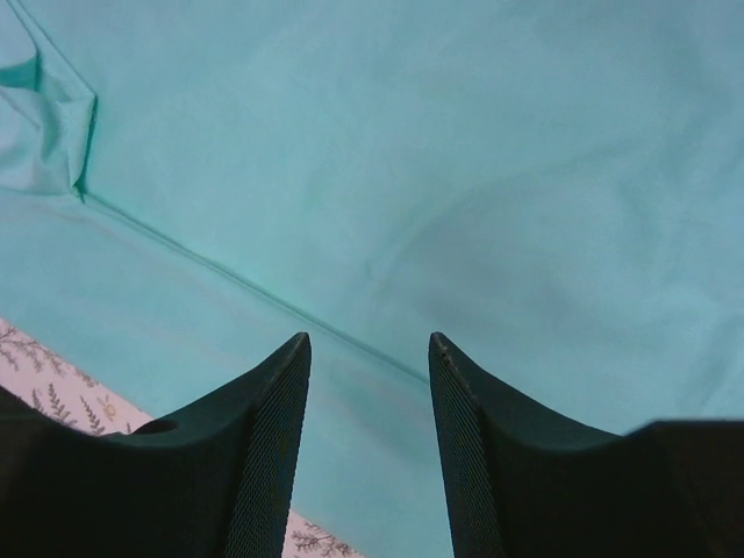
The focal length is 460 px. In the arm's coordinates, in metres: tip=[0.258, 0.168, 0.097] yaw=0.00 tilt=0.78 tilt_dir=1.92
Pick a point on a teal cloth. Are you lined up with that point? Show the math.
Teal cloth: at (509, 177)
Spot straight below the gripper: (424, 297)
Offset right in the picture ≈ 0.038 m
Offset up in the picture ≈ 0.058 m
Picture right, in the arm's axes = (cos(yaw), sin(yaw)) = (cos(0.00), sin(0.00)) = (1.000, 0.000)
Picture up, in the arm's axes = (-sin(yaw), cos(yaw)) = (0.000, 1.000)
Move = offset right × picture right + offset up × picture up = 0.038 × (1.000, 0.000) + 0.058 × (0.000, 1.000) = (0.038, 0.058) m
New position = tip + move = (0.258, 0.168) + (0.038, 0.058) = (0.296, 0.226) m
Distance to move = √(0.038² + 0.058²) = 0.069 m
Lined up (within 0.02 m)? 0.069 ≥ 0.02, so no
